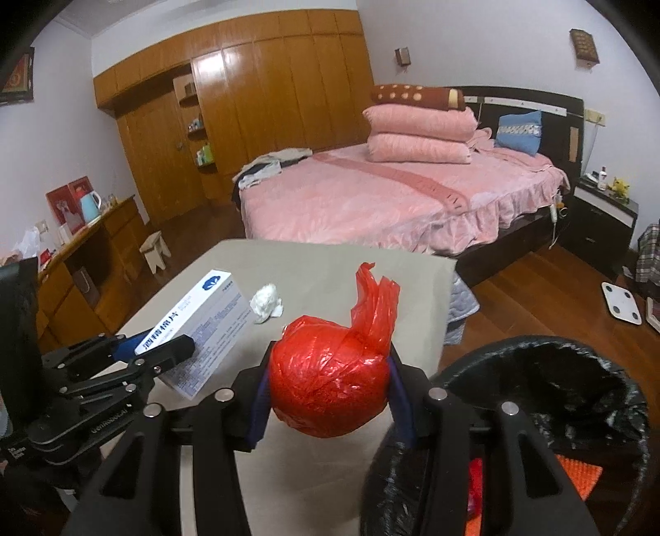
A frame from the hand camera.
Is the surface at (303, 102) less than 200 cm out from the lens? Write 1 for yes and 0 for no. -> 0
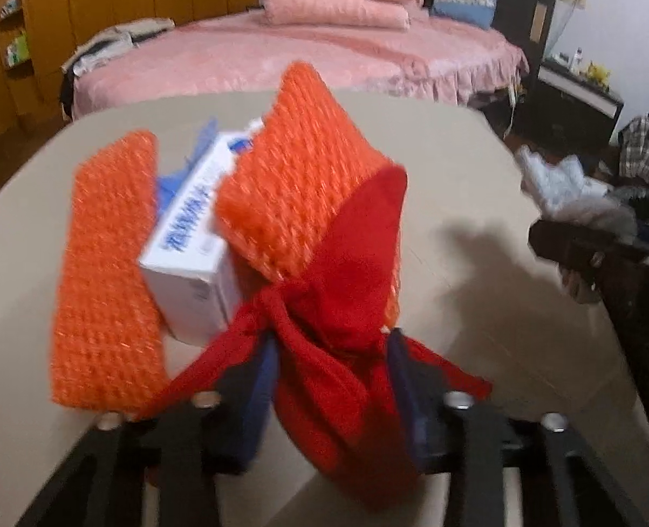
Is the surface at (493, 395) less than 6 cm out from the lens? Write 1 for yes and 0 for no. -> 0
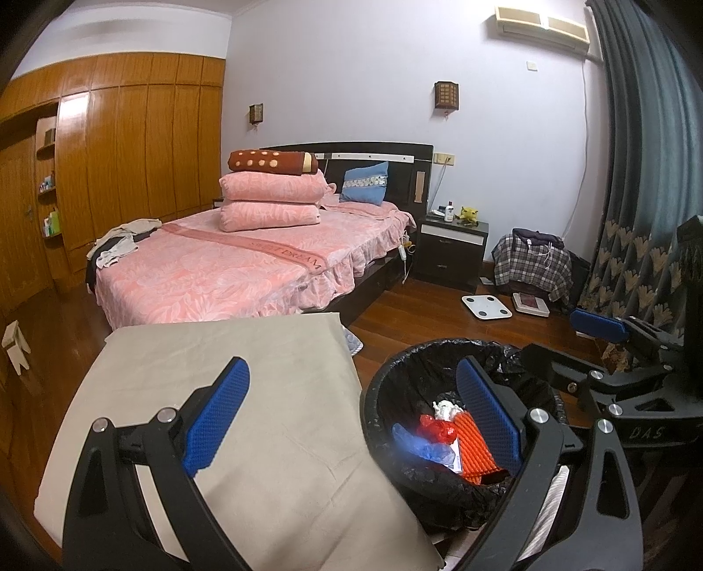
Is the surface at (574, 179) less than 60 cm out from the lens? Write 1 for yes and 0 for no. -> 0
